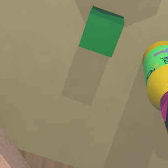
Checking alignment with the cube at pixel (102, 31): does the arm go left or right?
That's right.
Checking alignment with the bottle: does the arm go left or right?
That's right.
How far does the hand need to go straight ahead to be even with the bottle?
Still 139 mm.
